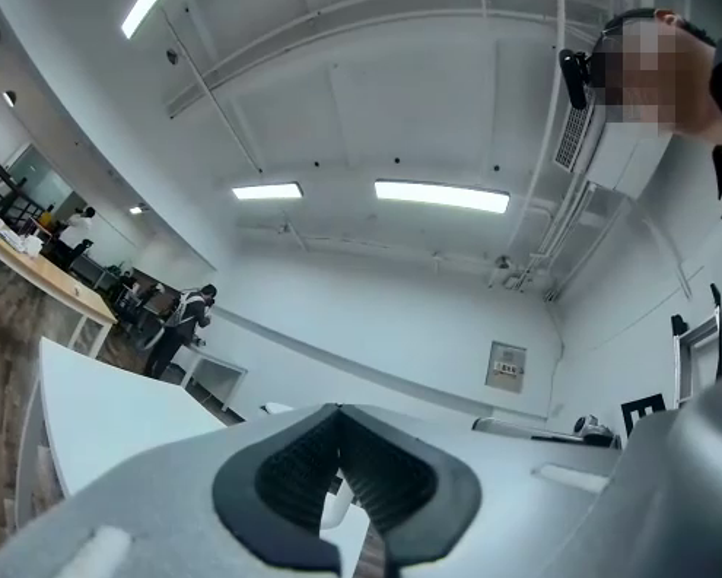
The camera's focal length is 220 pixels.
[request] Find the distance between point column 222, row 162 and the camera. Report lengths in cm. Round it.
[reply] 278
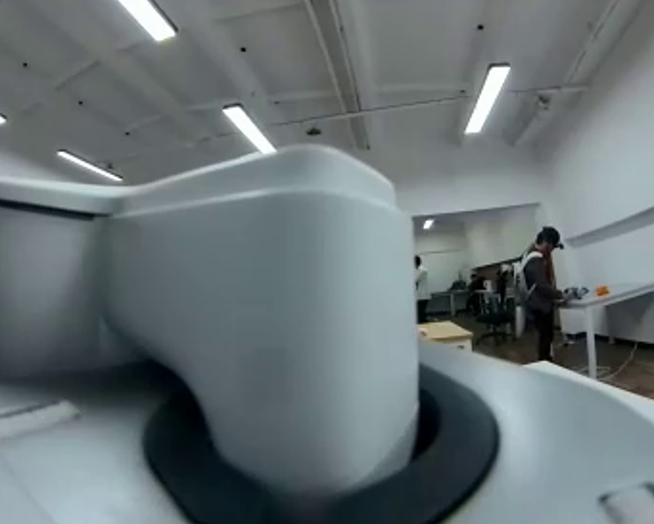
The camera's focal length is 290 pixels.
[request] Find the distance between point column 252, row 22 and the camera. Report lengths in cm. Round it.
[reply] 197
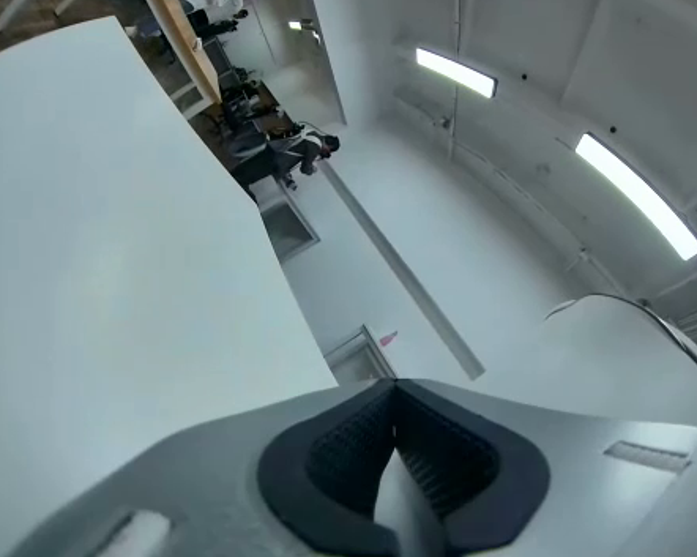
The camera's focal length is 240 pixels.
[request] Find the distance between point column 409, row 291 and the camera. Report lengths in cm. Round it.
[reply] 242
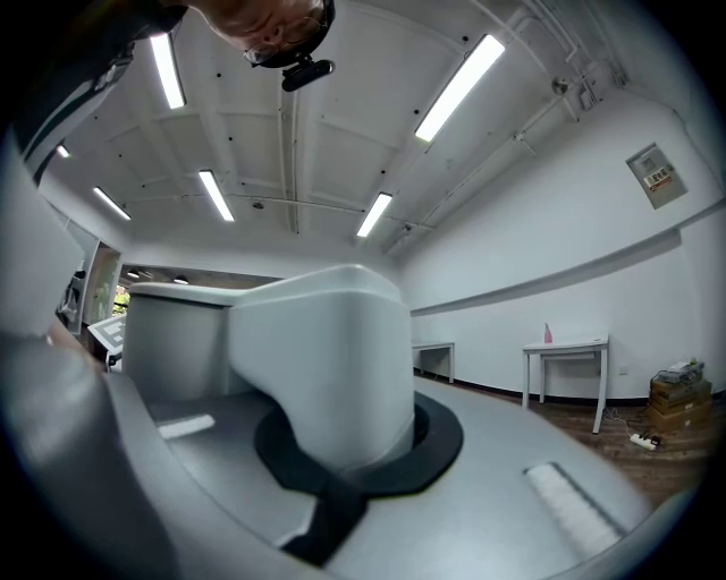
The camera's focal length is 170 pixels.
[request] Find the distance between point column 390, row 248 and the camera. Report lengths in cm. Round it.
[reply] 401
